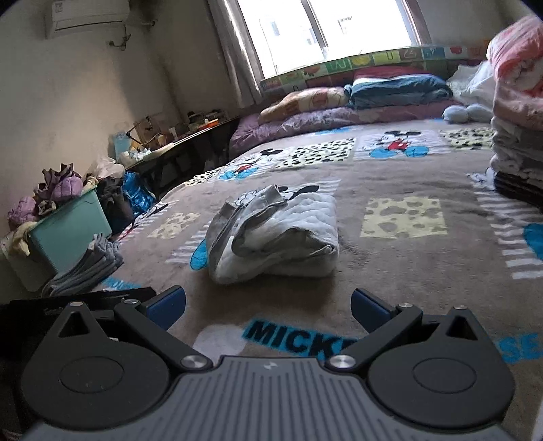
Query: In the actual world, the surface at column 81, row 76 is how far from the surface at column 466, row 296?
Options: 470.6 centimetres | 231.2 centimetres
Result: 231.2 centimetres
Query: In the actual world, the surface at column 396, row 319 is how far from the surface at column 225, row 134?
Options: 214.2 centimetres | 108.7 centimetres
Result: 214.2 centimetres
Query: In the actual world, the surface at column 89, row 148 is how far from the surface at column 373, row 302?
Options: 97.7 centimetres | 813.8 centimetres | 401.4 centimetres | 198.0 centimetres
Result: 198.0 centimetres
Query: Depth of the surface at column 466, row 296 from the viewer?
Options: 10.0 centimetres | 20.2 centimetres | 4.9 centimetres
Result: 20.2 centimetres
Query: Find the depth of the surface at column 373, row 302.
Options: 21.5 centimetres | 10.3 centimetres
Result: 10.3 centimetres
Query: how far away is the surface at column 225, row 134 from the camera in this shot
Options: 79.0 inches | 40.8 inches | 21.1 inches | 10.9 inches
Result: 79.0 inches
